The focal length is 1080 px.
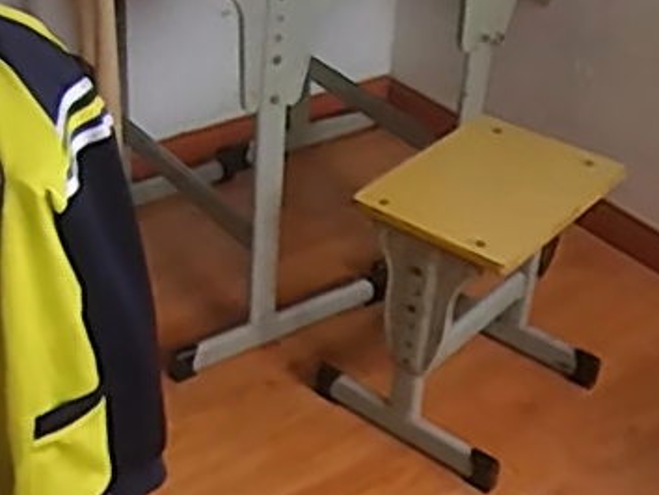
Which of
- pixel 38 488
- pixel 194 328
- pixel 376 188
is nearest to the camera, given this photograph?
pixel 38 488

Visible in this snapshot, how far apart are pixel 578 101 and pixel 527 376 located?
473mm

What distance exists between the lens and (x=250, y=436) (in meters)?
1.58

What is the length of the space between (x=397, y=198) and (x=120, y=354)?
0.53m

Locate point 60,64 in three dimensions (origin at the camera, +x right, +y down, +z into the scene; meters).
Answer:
(-0.254, -0.173, 1.006)

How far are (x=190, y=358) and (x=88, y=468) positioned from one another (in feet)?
2.23

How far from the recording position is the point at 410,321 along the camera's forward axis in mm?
1449

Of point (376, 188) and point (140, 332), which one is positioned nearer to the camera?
point (140, 332)

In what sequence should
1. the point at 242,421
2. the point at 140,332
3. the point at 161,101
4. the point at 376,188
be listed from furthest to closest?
the point at 161,101 → the point at 242,421 → the point at 376,188 → the point at 140,332

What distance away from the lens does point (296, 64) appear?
57.81 inches

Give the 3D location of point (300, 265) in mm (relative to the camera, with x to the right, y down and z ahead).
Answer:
(-49, 29, 1796)

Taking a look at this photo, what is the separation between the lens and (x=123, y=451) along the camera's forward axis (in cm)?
102.2

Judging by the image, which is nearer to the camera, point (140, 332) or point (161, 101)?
point (140, 332)

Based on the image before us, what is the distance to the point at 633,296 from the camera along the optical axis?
191.8cm

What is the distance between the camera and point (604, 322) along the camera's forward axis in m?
1.87

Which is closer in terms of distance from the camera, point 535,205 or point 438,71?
point 535,205

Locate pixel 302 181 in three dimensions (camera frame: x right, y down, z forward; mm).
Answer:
(-55, -134, 2186)

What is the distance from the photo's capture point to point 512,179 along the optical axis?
1.44m

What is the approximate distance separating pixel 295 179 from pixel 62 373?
50.53 inches

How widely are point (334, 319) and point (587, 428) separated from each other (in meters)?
0.43

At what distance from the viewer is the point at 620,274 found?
1.94 m

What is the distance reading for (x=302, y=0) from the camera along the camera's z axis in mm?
1412

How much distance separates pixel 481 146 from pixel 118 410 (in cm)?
68.8
